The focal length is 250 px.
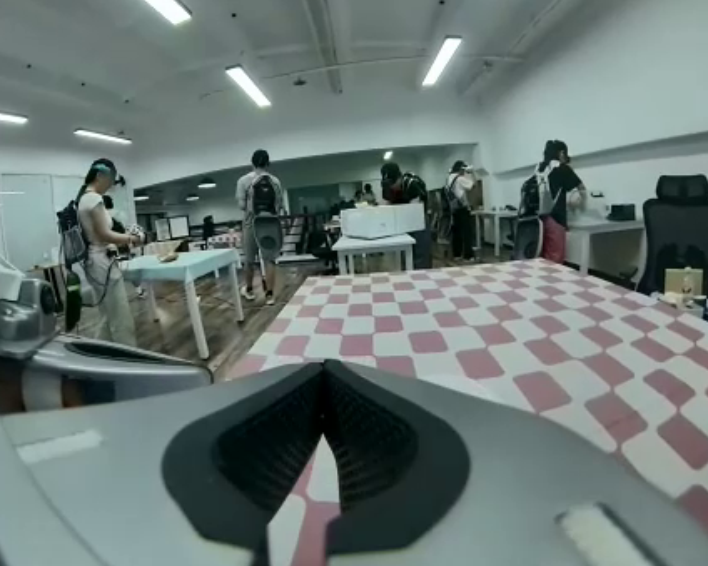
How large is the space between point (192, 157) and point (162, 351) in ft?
14.133

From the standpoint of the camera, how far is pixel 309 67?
3203 mm

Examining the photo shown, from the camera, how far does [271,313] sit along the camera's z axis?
8.700 feet

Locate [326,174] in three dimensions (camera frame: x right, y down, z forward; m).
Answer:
(-0.574, -2.337, 5.102)

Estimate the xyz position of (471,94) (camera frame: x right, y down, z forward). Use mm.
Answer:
(2383, -3514, 3875)

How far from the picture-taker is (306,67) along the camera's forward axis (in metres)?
3.193

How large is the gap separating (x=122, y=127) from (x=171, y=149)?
1396mm

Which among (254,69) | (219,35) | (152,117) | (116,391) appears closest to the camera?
(116,391)

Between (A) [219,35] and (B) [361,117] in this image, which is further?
(B) [361,117]

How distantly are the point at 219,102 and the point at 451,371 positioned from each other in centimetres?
571.9

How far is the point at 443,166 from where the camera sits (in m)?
5.114

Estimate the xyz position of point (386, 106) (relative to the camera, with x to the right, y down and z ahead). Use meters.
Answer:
(0.676, -3.242, 3.998)

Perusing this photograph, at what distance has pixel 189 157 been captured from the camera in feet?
13.742

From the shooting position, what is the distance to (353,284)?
89.2cm

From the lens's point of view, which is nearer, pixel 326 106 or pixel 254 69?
pixel 254 69

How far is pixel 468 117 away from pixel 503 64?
1.319 m

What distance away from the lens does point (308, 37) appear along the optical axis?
2.455 meters

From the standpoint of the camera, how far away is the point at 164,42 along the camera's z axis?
1.855 meters

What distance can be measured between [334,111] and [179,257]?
3.901 m

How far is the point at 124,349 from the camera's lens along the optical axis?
0.443 ft

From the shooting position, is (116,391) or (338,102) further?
(338,102)

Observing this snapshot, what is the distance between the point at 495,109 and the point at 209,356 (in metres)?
5.347

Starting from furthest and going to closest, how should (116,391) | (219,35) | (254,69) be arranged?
1. (254,69)
2. (219,35)
3. (116,391)
